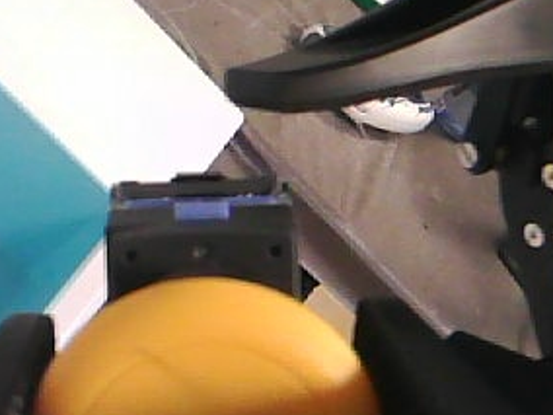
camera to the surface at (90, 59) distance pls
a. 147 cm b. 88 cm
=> b
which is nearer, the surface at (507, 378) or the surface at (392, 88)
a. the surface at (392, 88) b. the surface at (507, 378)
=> a
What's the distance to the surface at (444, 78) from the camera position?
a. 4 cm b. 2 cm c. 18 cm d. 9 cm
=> c
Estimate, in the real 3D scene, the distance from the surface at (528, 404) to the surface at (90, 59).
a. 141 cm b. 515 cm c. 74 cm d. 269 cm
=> c
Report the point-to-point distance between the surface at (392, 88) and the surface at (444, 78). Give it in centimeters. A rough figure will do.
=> 1 cm.
